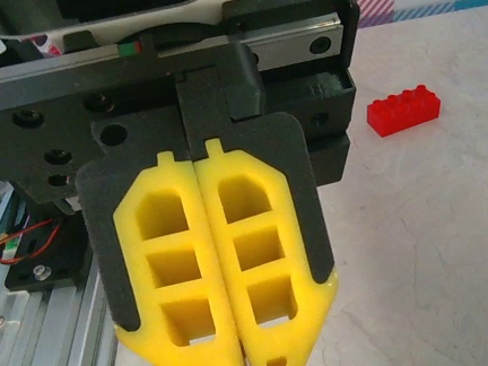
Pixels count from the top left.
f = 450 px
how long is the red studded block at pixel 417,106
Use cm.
That's around 6.7 cm.

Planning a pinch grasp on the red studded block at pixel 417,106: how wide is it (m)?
I'd estimate 0.033 m.

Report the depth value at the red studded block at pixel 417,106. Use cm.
It's 42.2 cm away.

